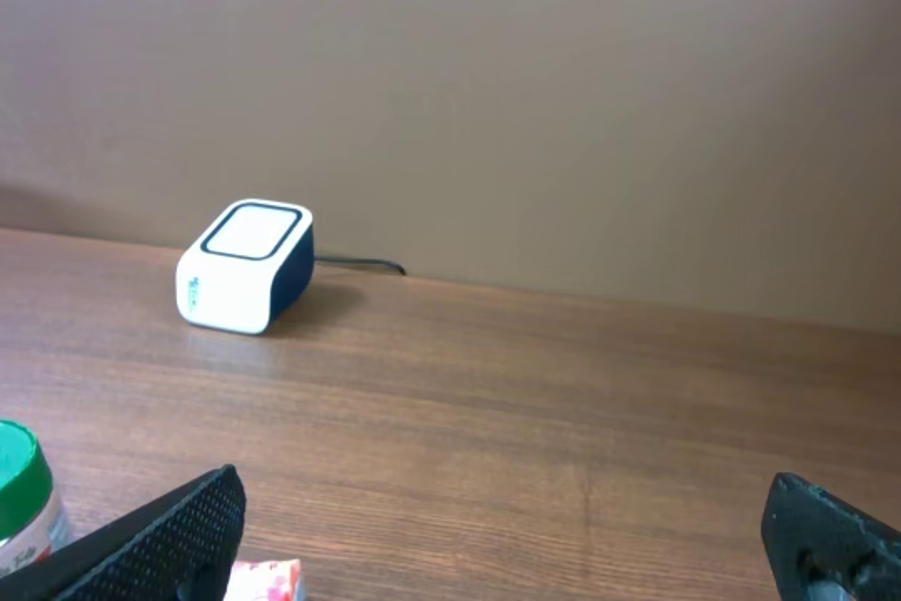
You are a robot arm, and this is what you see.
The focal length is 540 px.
claw alignment to the container at pixel (20, 520): 0.194 meters left, 0.099 meters down.
the green bottle cap at pixel (14, 476) left/right from fingers: 0.195 meters left.
